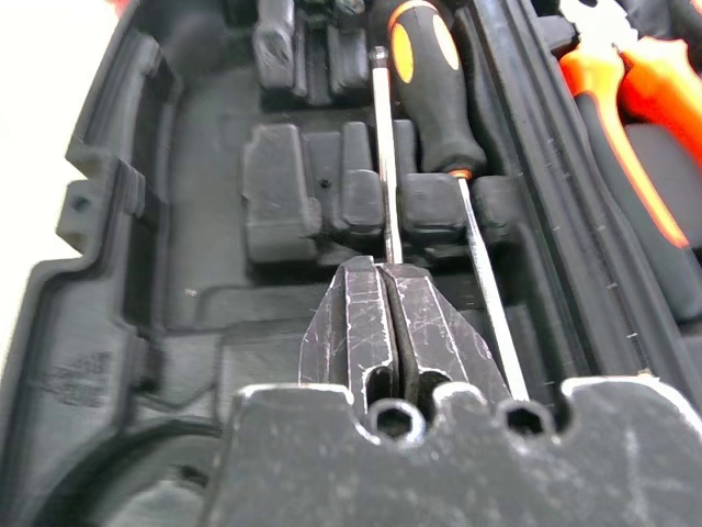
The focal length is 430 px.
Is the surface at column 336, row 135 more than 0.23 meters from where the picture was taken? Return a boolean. false
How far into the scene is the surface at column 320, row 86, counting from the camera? approx. 0.168 meters
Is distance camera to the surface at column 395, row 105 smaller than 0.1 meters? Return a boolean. false
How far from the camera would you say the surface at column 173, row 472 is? approx. 0.100 meters
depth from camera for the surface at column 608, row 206 approx. 0.119 meters
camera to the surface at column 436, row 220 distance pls approx. 0.124 meters
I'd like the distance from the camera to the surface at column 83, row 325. approx. 0.110 meters
